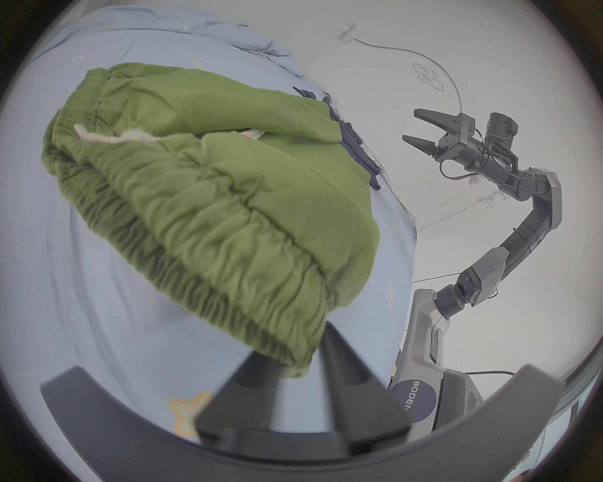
(1) Checking: how far is point (215, 363) from my camera right now? Report lengths in millimeters.
Solution: 74 millimetres
(2) Which one's further back, point (427, 281) or point (412, 241)?
Solution: point (412, 241)
(3) For the log: distance between point (344, 135) and point (215, 363)? Report lengths in millimeters.
Solution: 594 millimetres
(4) Check: point (355, 126) nearer than 500 millimetres to camera?
Solution: no
(5) How far does the camera sit from point (405, 350)? Report lengths in millimeters.
Solution: 240 millimetres
(6) Would you say point (344, 135) or point (390, 146) is farther from the camera?
Solution: point (390, 146)
